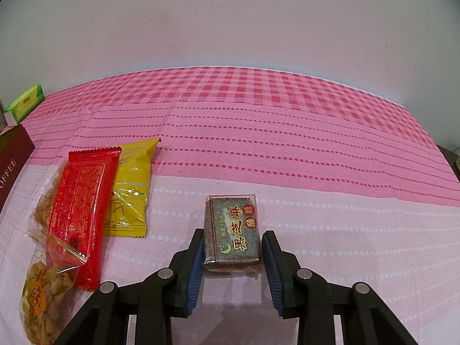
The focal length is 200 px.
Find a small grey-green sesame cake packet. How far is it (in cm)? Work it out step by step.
Location: (232, 237)
Edge pixels: (232, 195), (232, 272)
Size in the image = 272 - 195 = 77 px
Actual size ≈ 4.5 cm
Distance from the camera = focal length · actual size / size in the image = 200 · 4.5 / 77 = 11.7 cm
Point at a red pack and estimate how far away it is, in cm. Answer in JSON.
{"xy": [81, 200], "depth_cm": 11.4}
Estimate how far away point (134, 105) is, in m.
0.248
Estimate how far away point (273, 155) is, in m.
0.182
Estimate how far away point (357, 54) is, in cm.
28.3
